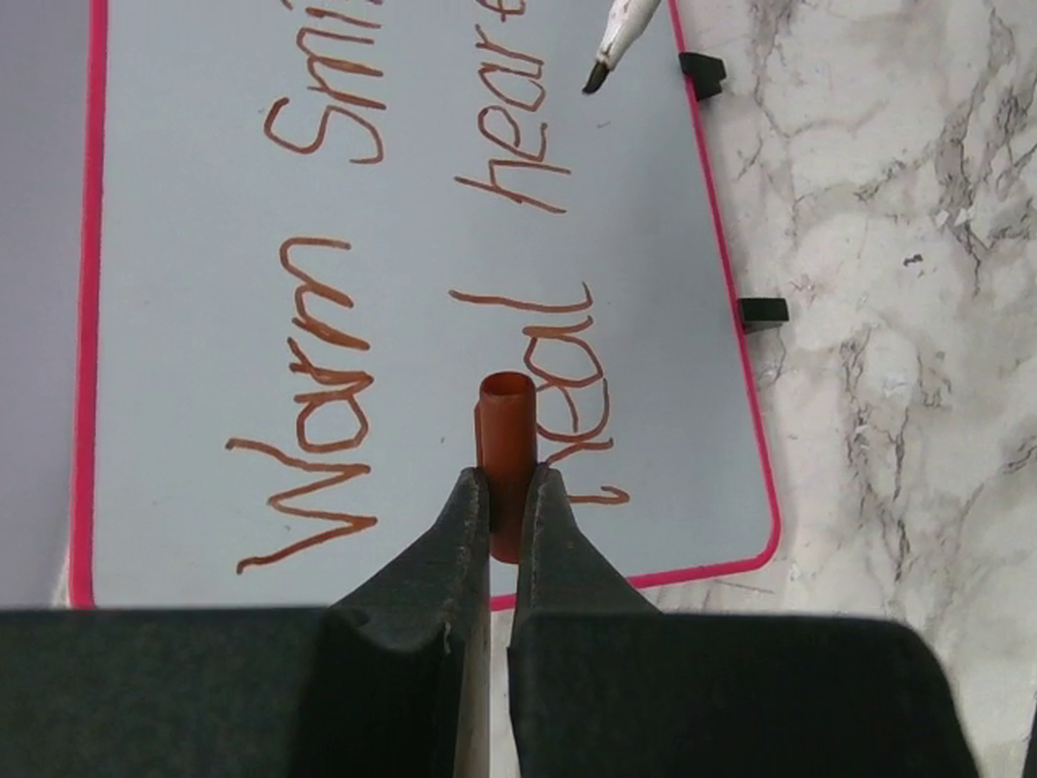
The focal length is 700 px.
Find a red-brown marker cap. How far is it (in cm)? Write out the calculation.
Position in the image: (506, 430)
Edges: (478, 467), (533, 467)
Size in pixels = 533 - 478 = 55 px
Actual size ≈ 1.1 cm
Depth = focal length * actual size / size in pixels = 700 * 1.1 / 55 = 14.0 cm
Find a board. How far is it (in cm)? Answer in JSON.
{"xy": [180, 243], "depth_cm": 25.1}
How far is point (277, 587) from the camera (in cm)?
23.6
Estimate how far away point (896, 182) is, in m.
0.381
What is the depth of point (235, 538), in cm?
23.4
